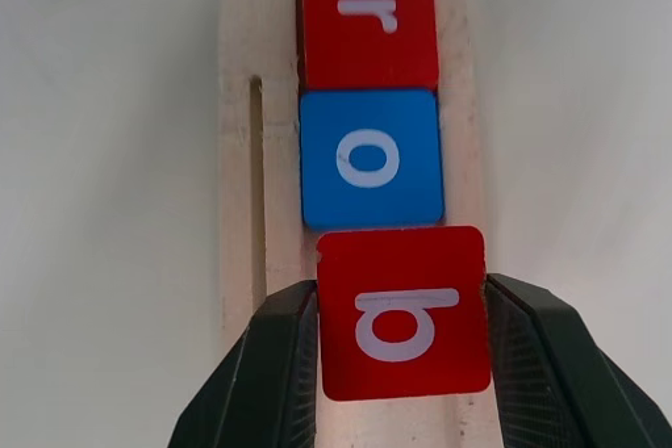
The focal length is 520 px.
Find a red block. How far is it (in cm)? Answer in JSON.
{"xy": [401, 305], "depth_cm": 9.9}
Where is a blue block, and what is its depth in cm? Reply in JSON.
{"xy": [370, 141], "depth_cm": 11.8}
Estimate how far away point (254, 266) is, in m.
0.122
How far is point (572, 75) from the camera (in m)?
0.145
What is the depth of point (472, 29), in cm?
14.6
